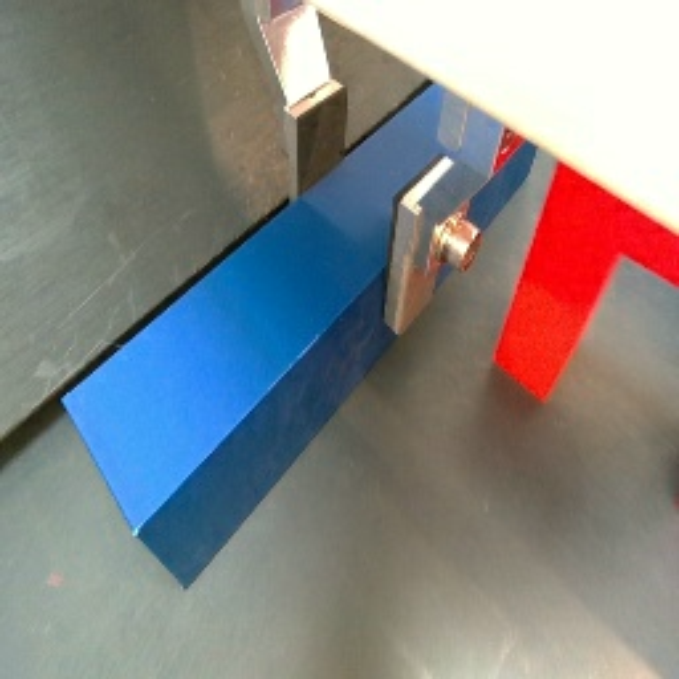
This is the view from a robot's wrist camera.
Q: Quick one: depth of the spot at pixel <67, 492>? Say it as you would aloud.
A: Thirteen centimetres.
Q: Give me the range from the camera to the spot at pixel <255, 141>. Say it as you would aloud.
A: Eighteen centimetres.
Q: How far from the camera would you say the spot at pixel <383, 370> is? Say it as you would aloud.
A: Fifteen centimetres.
